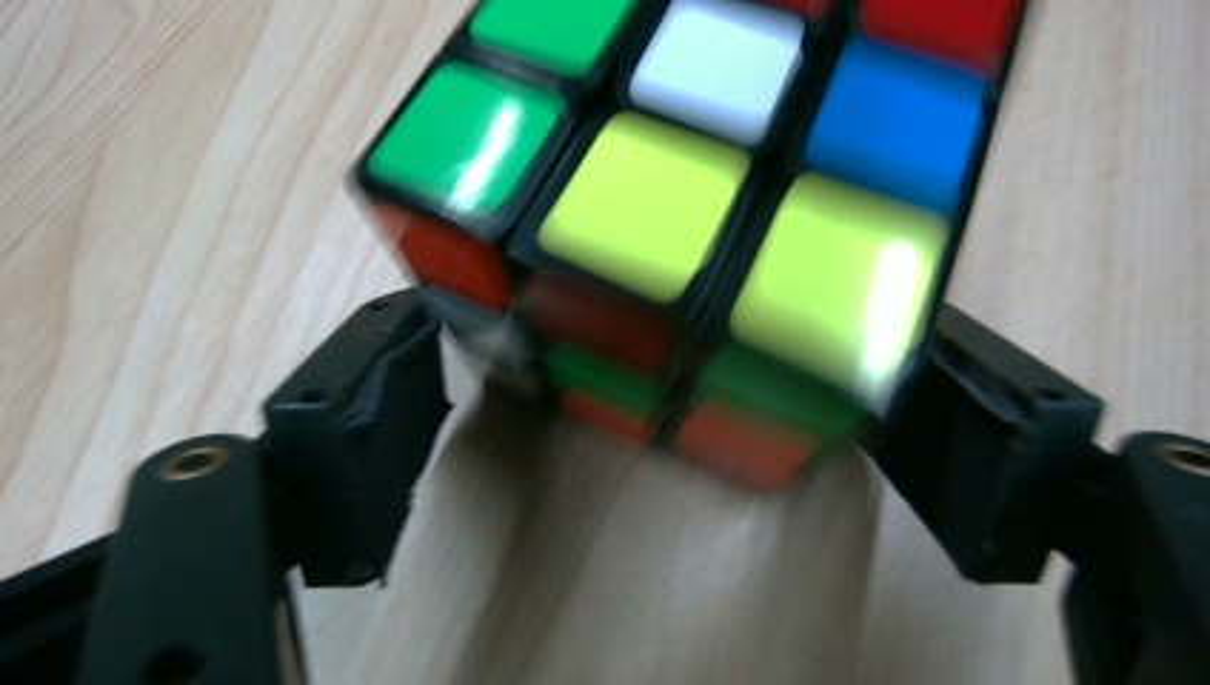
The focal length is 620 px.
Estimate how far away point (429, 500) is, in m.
0.10
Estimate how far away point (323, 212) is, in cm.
12.5
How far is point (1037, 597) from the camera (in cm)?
9.6
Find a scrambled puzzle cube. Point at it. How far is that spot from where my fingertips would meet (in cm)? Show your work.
Where the fingertips would meet: at (660, 353), depth ≈ 11.2 cm
Scrambled puzzle cube: at (669, 175), depth ≈ 6.0 cm
Forward = object depth − fingertip depth = 6.0 − 11.2 = -5.2 cm
Right of the fingertips ≈ -0.4 cm
Down from the fingertips ≈ -1.8 cm
Distance = √(forward² + right² + down²) = √((-5.2)² + (-0.4)² + (-1.8)²) = 5.5 cm
